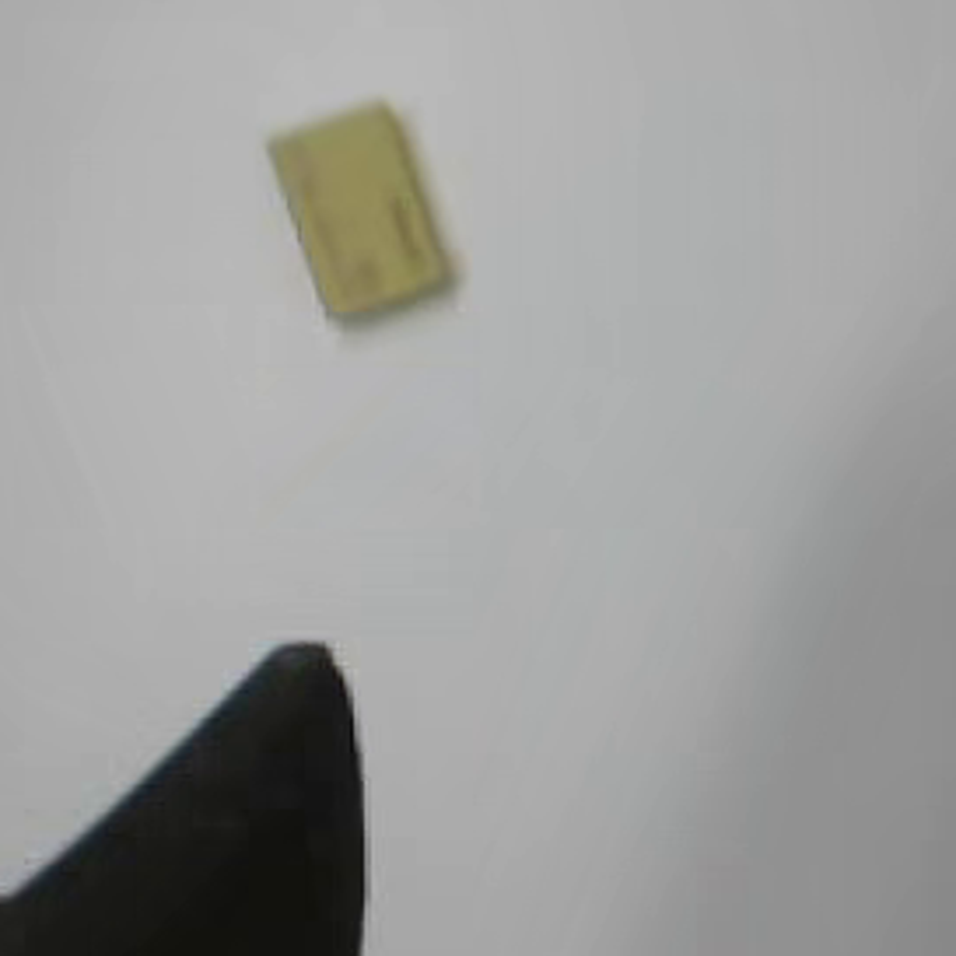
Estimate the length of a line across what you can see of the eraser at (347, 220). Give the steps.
Real size ≈ 2.3 cm
Opposite edges: (297, 237), (430, 193)
Size in pixels = √((430 - 297)² + (237 - 193)²) = 140 px
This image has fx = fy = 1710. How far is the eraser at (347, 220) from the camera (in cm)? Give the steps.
Distance = focal length · real size / size in pixels = 1710 · 2.3 / 140 = 28.1 cm
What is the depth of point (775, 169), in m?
0.292
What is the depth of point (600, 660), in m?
0.295
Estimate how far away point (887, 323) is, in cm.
29.4
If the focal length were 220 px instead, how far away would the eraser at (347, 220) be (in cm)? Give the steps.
Distance = focal length · real size / size in pixels = 220 · 2.3 / 140 = 3.6 cm
